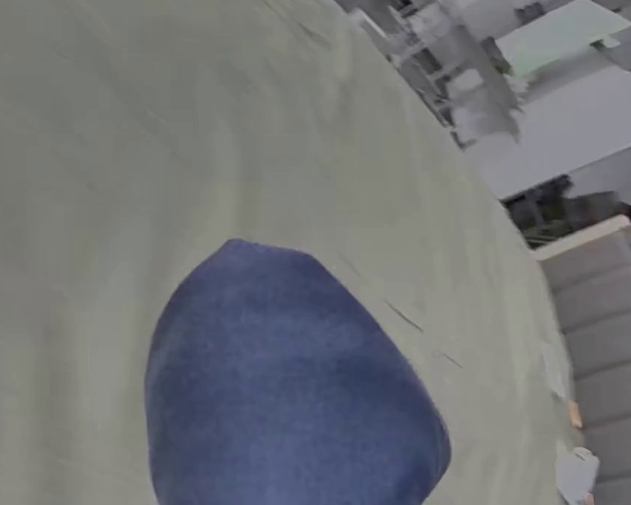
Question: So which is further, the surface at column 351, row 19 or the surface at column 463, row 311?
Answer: the surface at column 351, row 19

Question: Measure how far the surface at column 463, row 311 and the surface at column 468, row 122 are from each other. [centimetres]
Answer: approximately 386 cm

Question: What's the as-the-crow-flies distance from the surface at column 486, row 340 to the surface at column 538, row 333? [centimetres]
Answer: approximately 47 cm

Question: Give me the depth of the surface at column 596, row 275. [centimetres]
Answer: approximately 122 cm

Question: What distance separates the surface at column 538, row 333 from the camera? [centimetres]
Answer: approximately 95 cm

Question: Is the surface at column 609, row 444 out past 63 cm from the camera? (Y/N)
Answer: Y

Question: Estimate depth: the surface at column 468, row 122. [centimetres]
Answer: approximately 393 cm

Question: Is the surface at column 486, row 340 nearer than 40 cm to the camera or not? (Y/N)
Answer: N

